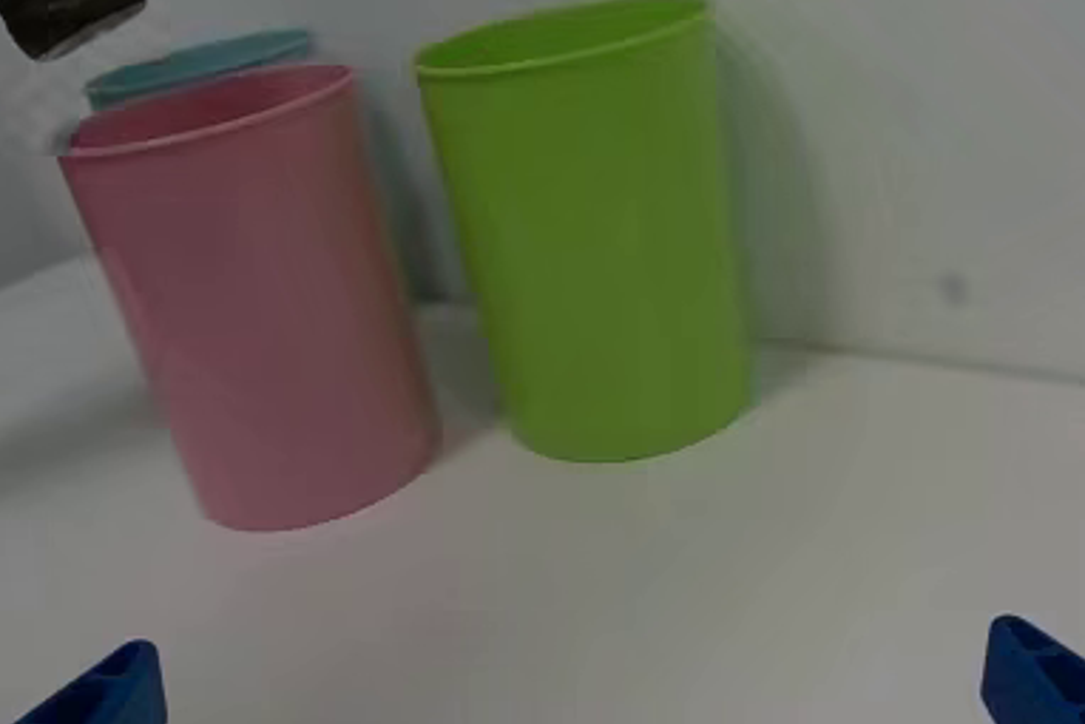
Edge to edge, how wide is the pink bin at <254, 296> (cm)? roughly 14.1 centimeters
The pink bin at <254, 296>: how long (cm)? That's around 26.7 centimeters.
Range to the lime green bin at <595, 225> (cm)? About 52.9 centimeters from the camera.
